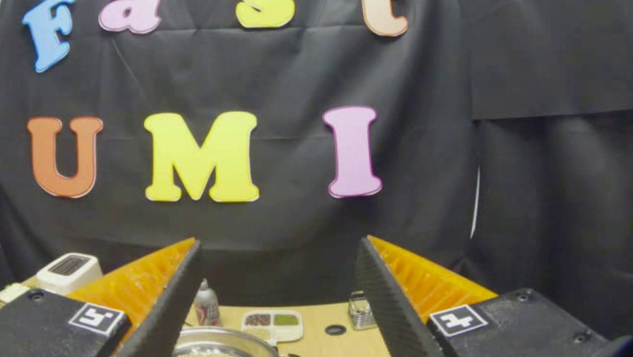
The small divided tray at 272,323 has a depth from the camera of 77 cm.
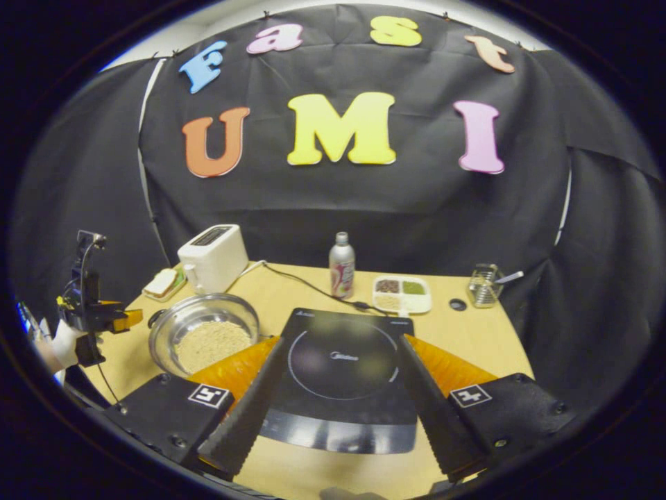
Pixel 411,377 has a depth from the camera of 10 cm.
